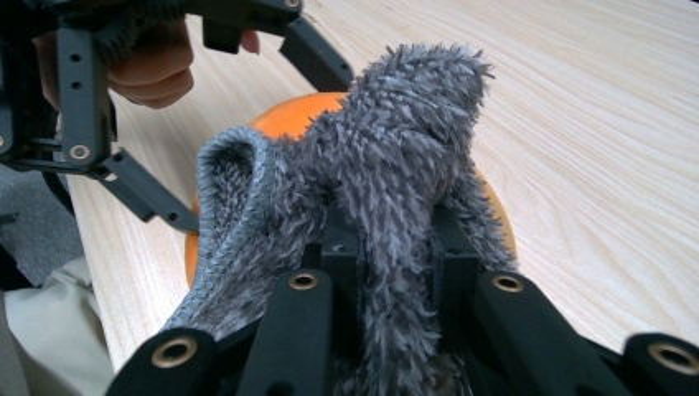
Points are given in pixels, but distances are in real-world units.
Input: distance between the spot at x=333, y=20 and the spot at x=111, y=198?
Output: 28.1 centimeters
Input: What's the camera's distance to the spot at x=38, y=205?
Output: 113.9 centimeters
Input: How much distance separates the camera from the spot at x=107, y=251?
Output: 21.7 centimeters
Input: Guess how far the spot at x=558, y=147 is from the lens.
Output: 25.6 centimeters
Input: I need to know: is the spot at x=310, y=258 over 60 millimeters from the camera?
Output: Yes
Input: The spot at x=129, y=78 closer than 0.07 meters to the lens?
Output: No
